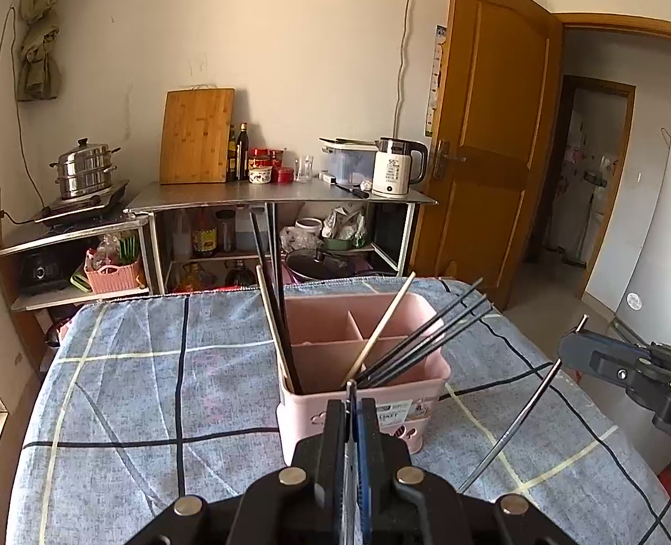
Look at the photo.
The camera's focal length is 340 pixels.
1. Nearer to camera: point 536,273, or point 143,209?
point 143,209
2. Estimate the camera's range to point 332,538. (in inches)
2.3
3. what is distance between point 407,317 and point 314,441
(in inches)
10.0
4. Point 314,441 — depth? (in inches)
3.5
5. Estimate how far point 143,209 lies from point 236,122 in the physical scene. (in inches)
25.1
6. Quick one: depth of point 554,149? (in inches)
103.4
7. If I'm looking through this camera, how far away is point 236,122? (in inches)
54.9
